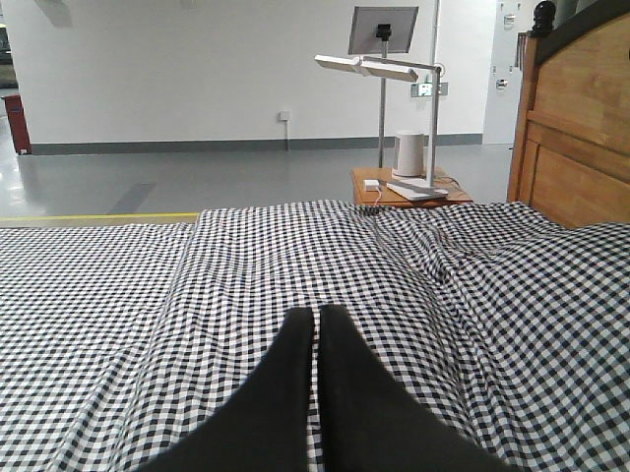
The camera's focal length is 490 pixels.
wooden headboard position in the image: [582, 137]
